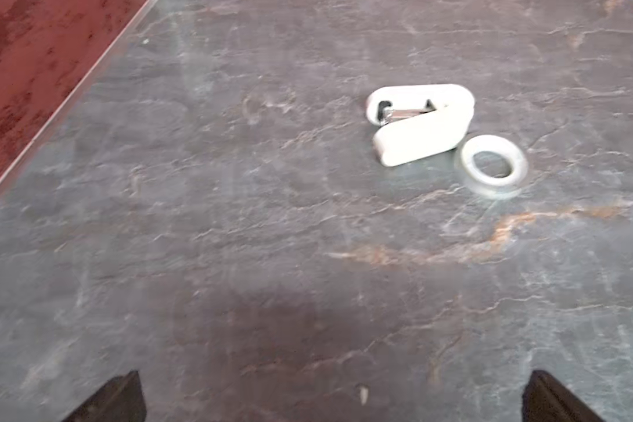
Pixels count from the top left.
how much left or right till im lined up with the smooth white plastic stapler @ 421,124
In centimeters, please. 5.8 centimeters right, more or less.
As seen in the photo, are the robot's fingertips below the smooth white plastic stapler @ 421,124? Yes.
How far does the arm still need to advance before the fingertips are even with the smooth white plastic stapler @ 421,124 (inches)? The smooth white plastic stapler @ 421,124: 6.5 inches.
